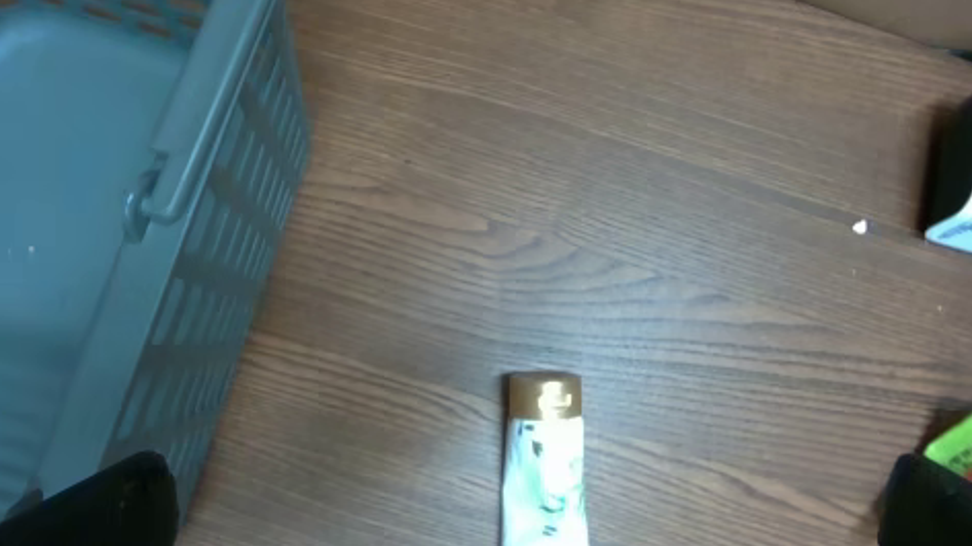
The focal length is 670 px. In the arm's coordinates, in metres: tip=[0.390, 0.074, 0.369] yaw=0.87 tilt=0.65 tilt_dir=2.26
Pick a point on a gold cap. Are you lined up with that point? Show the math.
Gold cap: at (541, 391)
Going straight down, the gripper lands at: (441, 401)
Error right in the picture ≈ 0.062 m
Error up in the picture ≈ 0.008 m
Picture right, in the arm's axes = (cos(yaw), sin(yaw)) = (cos(0.87), sin(0.87)) = (0.645, 0.764)
Picture up, in the arm's axes = (-sin(yaw), cos(yaw)) = (-0.764, 0.645)
Move = error right × picture right + error up × picture up = 0.062 × (0.645, 0.764) + 0.008 × (-0.764, 0.645) = (0.034, 0.053) m
Goal = tip + move = (0.390, 0.074) + (0.034, 0.053) = (0.424, 0.127) m
Distance to move = √(0.034² + 0.053²) = 0.063 m
Lined up (within 0.02 m)? 0.063 ≥ 0.02, so no
